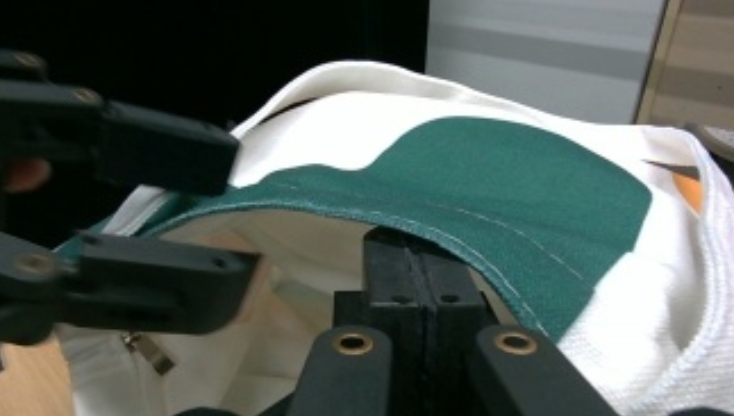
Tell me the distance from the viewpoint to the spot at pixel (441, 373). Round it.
3 inches.
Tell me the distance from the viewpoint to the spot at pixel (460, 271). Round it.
4 inches.
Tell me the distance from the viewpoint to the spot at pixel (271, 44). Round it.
42 inches.
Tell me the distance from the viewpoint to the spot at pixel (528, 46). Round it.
58 inches.
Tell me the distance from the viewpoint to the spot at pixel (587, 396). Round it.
2 inches.
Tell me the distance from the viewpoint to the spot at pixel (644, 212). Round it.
6 inches.
